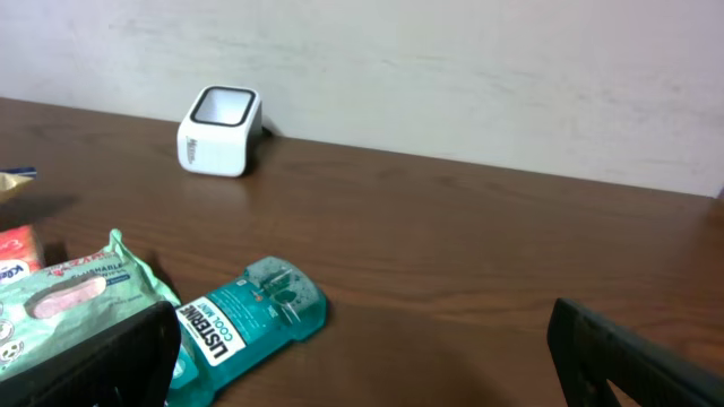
In the depth comparison of pixel 330,225 and pixel 506,314, the closer one is pixel 506,314.
Pixel 67,53 sits 585 millimetres from the camera.
A straight line from pixel 67,53 to pixel 592,364 would be 775 millimetres long.
Of pixel 333,314 and pixel 592,364, the more remote from the camera is pixel 333,314.
